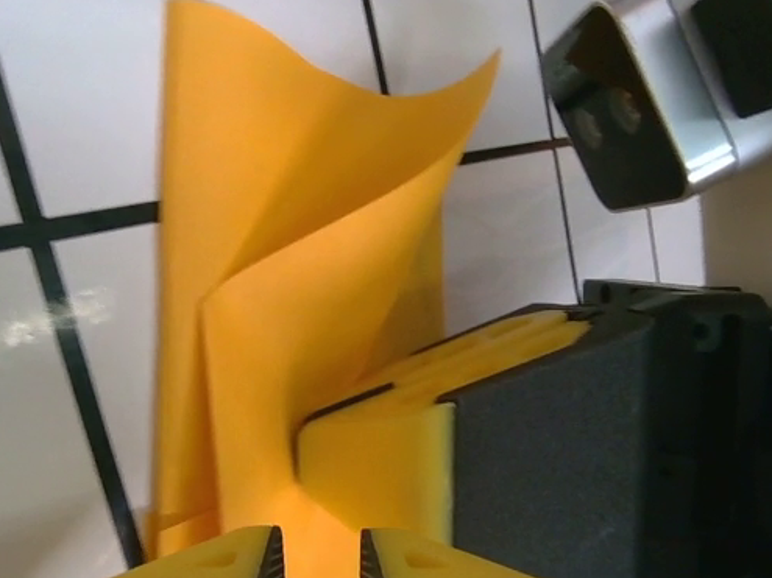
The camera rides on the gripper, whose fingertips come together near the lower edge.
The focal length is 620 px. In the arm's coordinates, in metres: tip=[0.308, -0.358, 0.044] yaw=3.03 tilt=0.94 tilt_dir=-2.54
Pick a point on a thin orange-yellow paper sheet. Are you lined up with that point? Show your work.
Thin orange-yellow paper sheet: pixel (304, 179)
Where the gripper would land, going straight down: (194, 521)
Gap right in the image ≈ 0.026 m
Gap up in the image ≈ 0.072 m
Image right, in the arm's axes = (cos(yaw), sin(yaw)) = (cos(3.03), sin(3.03)) = (-0.994, 0.111)
Image up, in the arm's axes = (-sin(yaw), cos(yaw)) = (-0.111, -0.994)
Move = gap right × image right + gap up × image up = 0.026 × (-0.994, 0.111) + 0.072 × (-0.111, -0.994) = (-0.034, -0.069) m
New position = tip + move = (0.308, -0.358) + (-0.034, -0.069) = (0.274, -0.427) m
Distance to move = √((-0.034)² + (-0.069)²) = 0.077 m
Lined up (within 0.02 m)? 0.077 ≥ 0.02, so no
